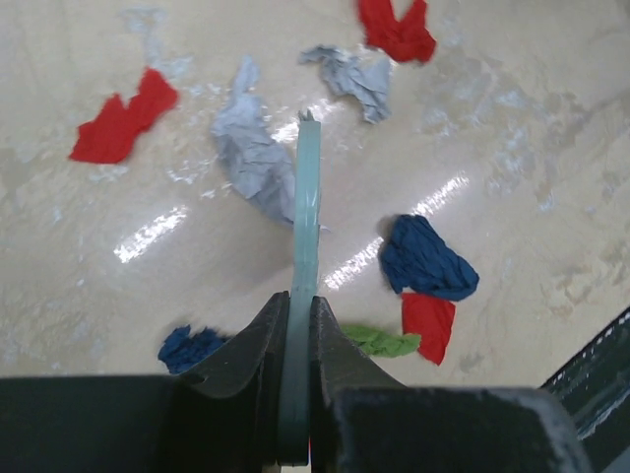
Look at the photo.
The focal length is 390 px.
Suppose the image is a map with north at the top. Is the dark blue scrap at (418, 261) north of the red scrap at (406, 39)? No.
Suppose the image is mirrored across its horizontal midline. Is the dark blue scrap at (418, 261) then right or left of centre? Right.
